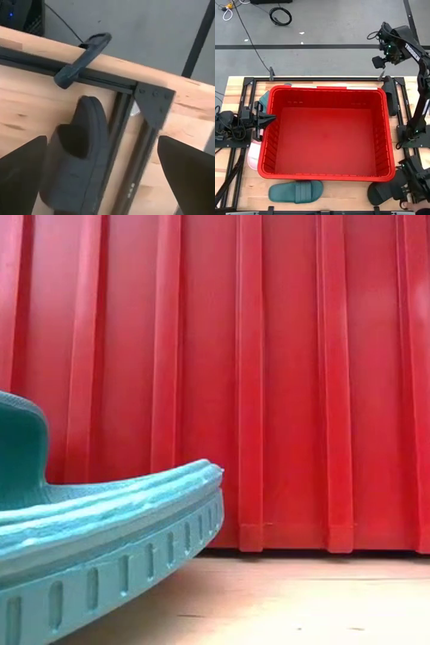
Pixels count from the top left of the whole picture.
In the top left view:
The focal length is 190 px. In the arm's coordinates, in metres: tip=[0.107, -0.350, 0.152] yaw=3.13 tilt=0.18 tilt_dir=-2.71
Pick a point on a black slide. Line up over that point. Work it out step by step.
Black slide: pixel (77, 149)
Going straight down, the gripper lands at: (75, 88)
Error right in the image ≈ -0.005 m
Error up in the image ≈ -0.055 m
Image right, in the arm's axes = (cos(yaw), sin(yaw)) = (cos(3.13), sin(3.13)) = (-1.000, 0.012)
Image up, in the arm's axes = (-sin(yaw), cos(yaw)) = (-0.012, -1.000)
Move = error right × image right + error up × image up = -0.005 × (-1.000, 0.012) + (-0.055) × (-0.012, -1.000) = (0.006, 0.055) m
Goal = tip + move = (0.107, -0.350) + (0.006, 0.055) = (0.113, -0.295) m
Distance to move = √(0.006² + 0.055²) = 0.055 m
Lined up before moving (within 0.02 m)? 0.055 ≥ 0.02, so no
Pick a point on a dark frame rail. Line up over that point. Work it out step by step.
Dark frame rail: pixel (142, 153)
Going straight down, the gripper lands at: (75, 88)
Error right in the image ≈ 0.099 m
Error up in the image ≈ -0.100 m
Image right, in the arm's axes = (cos(yaw), sin(yaw)) = (cos(3.13), sin(3.13)) = (-1.000, 0.012)
Image up, in the arm's axes = (-sin(yaw), cos(yaw)) = (-0.012, -1.000)
Move = error right × image right + error up × image up = 0.099 × (-1.000, 0.012) + (-0.100) × (-0.012, -1.000) = (-0.098, 0.101) m
Goal = tip + move = (0.107, -0.350) + (-0.098, 0.101) = (0.009, -0.249) m
Distance to move = √((-0.098)² + 0.101²) = 0.141 m
Lined up before moving (within 0.02 m)? 0.141 ≥ 0.02, so no
